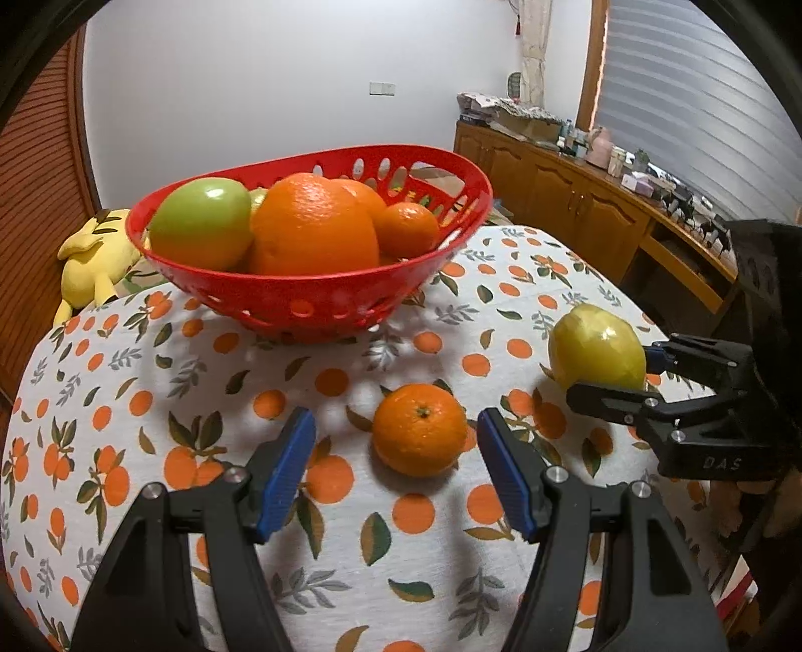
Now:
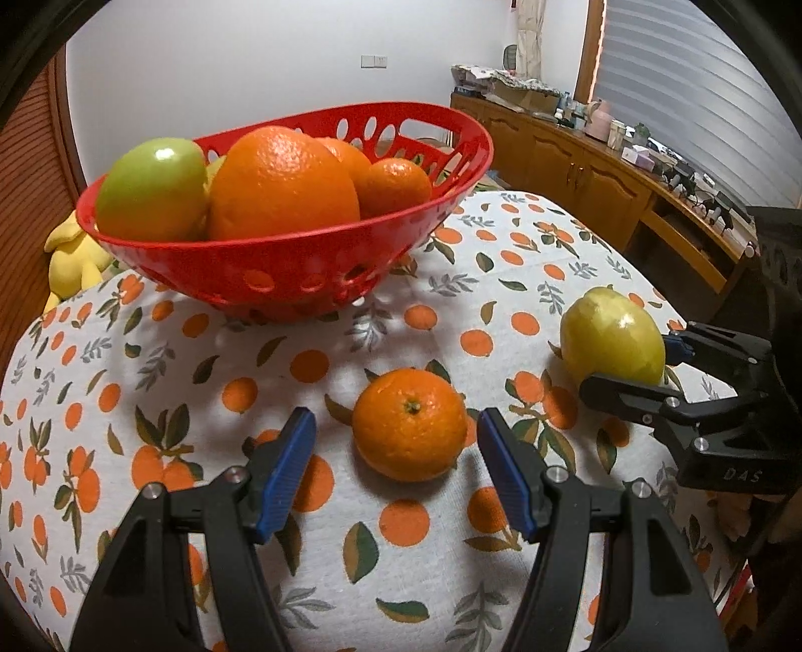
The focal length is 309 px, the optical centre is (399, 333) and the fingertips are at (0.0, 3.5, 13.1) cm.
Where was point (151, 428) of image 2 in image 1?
[185, 431]
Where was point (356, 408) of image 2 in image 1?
[375, 415]
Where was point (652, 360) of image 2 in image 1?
[633, 369]
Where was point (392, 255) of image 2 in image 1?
[407, 289]
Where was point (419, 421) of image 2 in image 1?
[428, 423]
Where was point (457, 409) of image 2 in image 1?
[460, 415]
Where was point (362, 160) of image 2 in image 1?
[378, 202]
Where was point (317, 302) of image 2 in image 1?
[339, 327]
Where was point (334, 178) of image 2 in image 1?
[359, 223]
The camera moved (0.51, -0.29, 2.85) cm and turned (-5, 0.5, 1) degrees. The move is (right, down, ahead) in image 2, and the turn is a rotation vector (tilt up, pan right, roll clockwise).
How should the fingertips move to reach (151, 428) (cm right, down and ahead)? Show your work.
Same point in image 1: (185, 431)
Lens distortion: too large to triangulate
Depth by eye ≈ 12.2 cm
Right of the camera ≈ -13.6 cm
Down from the camera ≈ 5.2 cm
Offset = (right, down, depth) - fingertips = (-13.6, 5.2, 12.2) - (0.0, 3.5, 13.1) = (-13.6, 1.7, -0.9) cm
Between the fingers? no
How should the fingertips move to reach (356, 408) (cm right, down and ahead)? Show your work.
Same point in image 1: (375, 415)
Lens distortion: small
Corrected for the turn = (375, 415) rotated by (5, -0.5, -1) degrees = (374, 387)
Parallax in y = 387 - 408 = -21 px
Pixels from centre = 387 - 333 = 54 px
Depth = (focal length × move down - pixels from centre × move ahead) / parallax = (309 × (-0.29) - 54 × 2.85) / (-21) = (-89.61 - 153.9) / (-21) = -243.51 / (-21) = 11.6 cm
Right of the camera = (x - centre x) × depth / focal length = (356 - 399) × 11.6 / 309 = -1.6 cm
Down from the camera = (y - centre y) × depth / focal length = (408 - 333) × 11.6 / 309 = 2.8 cm
Offset = (right, down, depth) - fingertips = (-1.6, 2.8, 11.6) - (0.0, 3.5, 13.1) = (-1.6, -0.7, -1.5) cm
Between the fingers? yes
